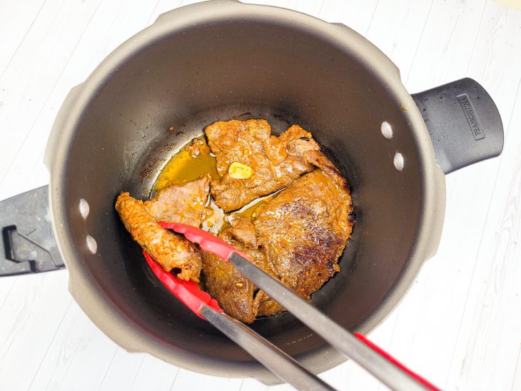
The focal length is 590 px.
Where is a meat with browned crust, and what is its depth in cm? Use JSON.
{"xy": [285, 243], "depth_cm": 40.2}
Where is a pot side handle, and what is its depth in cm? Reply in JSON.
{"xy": [461, 123], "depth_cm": 33.8}
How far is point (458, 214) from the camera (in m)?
0.46
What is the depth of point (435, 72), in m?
0.47
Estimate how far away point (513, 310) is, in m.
0.45
